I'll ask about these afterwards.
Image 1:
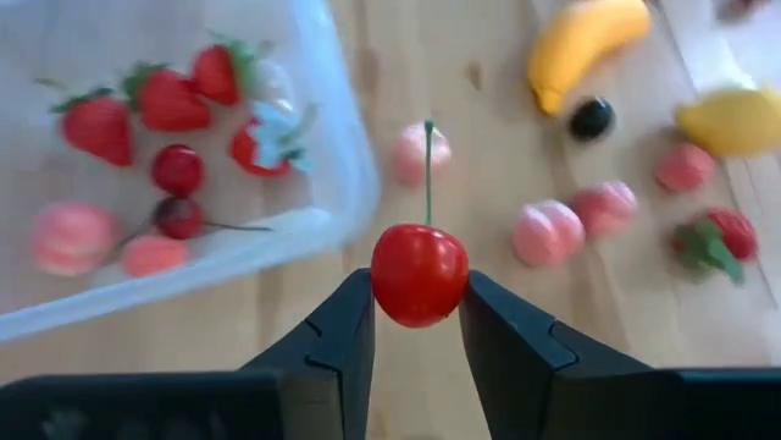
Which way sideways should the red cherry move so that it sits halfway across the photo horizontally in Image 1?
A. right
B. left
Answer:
A
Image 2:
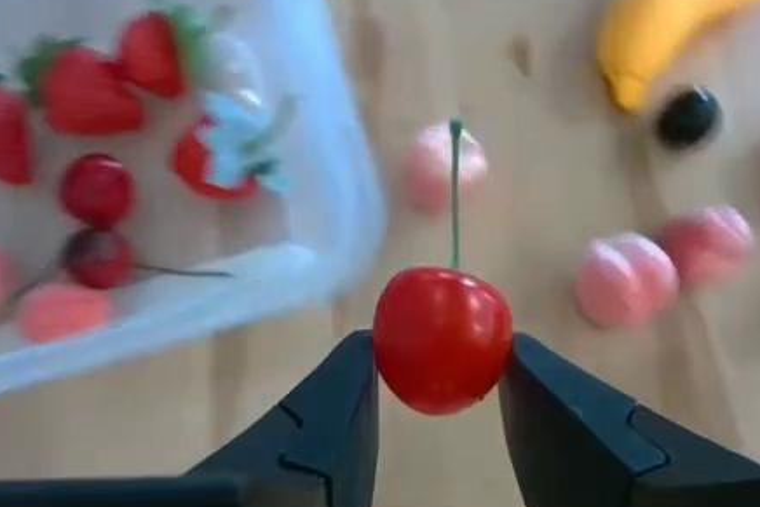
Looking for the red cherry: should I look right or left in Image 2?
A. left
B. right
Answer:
A
